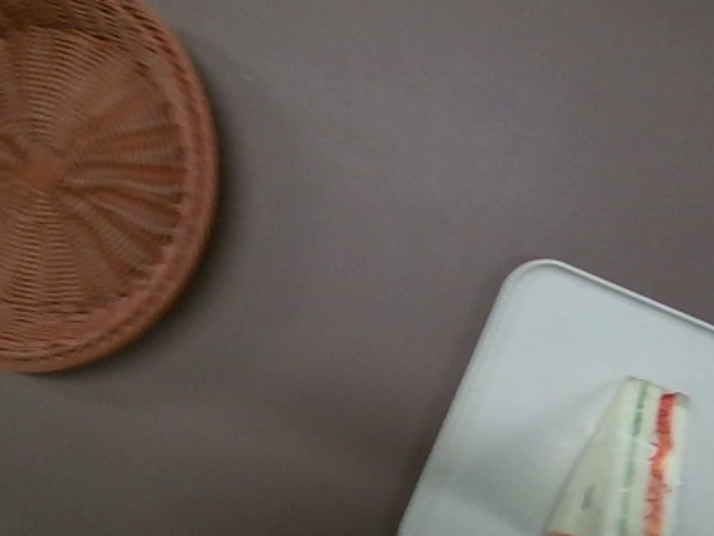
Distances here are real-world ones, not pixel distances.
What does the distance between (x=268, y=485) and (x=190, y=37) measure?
352 mm

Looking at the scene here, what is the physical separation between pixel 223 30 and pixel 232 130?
0.247 feet

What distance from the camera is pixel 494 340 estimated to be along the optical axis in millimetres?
530

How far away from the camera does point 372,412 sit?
0.55 meters

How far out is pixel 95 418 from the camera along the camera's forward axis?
22.69 inches

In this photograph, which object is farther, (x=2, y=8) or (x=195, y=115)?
(x=2, y=8)

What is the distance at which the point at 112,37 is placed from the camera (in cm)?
54.9

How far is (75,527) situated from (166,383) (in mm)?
145

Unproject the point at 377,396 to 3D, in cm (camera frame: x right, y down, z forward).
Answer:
(1.7, 10.0, 54.5)

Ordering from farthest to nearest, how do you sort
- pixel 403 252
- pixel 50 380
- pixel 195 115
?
pixel 50 380
pixel 403 252
pixel 195 115

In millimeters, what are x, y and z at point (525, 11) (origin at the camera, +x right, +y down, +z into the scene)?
(125, -188, 530)

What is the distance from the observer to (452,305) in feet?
1.76

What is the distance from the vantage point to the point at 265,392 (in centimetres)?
55.7

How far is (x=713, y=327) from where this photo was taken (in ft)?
1.66

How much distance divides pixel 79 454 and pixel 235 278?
0.642 ft

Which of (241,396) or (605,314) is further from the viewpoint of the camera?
(241,396)

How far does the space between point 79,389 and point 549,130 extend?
420 mm

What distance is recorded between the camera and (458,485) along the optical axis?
0.53 m

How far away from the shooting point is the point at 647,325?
51.4 cm

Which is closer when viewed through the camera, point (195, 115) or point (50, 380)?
point (195, 115)

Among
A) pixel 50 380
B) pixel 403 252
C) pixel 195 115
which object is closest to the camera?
pixel 195 115

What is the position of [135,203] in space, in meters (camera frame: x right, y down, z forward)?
(-0.167, -0.048, 0.555)

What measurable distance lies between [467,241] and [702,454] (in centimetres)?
24.1
